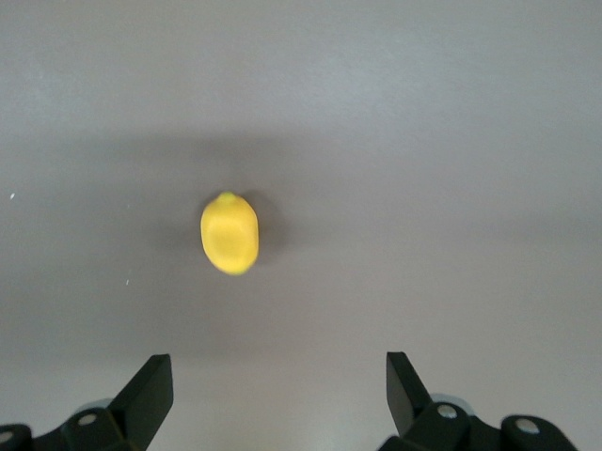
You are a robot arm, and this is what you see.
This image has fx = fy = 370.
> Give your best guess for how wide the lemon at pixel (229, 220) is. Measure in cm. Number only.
6.0
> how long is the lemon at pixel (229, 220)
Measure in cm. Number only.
8.9
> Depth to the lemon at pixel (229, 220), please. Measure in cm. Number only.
37.4
